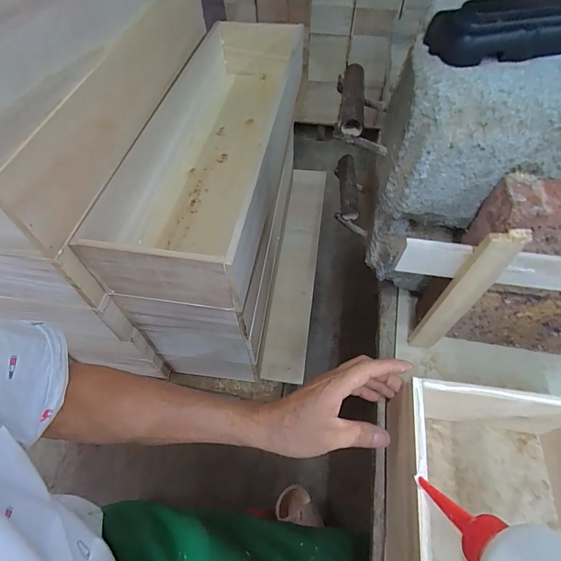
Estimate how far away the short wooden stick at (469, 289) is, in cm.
32.9
